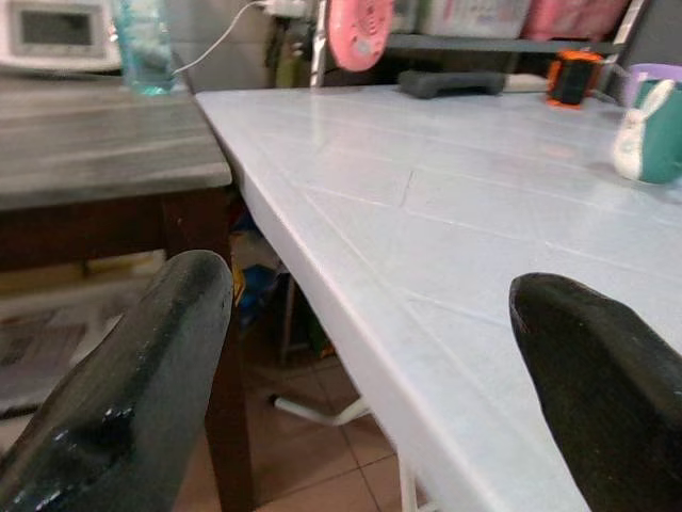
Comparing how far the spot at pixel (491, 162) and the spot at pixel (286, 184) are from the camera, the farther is the spot at pixel (491, 162).
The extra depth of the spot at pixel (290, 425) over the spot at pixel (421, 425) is 0.787 m.
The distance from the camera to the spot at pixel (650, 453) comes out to 0.060 m.
